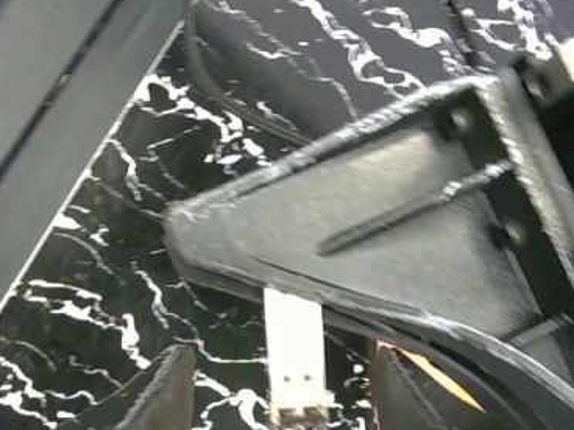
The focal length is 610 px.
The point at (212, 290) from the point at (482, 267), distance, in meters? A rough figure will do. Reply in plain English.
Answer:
The distance is about 0.30 m.
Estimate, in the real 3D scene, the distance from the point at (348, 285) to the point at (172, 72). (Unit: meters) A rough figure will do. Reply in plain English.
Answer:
Approximately 0.32 m.
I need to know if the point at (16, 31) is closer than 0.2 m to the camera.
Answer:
No
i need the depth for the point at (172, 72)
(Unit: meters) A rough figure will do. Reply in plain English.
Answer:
Roughly 0.43 m.
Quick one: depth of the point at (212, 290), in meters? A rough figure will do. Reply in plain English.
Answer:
Its depth is about 0.43 m.
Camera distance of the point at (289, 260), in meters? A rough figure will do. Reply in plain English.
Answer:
It's roughly 0.14 m from the lens.
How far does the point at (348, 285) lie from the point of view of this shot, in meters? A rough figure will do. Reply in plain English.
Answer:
Maybe 0.14 m.
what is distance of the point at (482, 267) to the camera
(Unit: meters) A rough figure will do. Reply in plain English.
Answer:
Depth: 0.15 m.
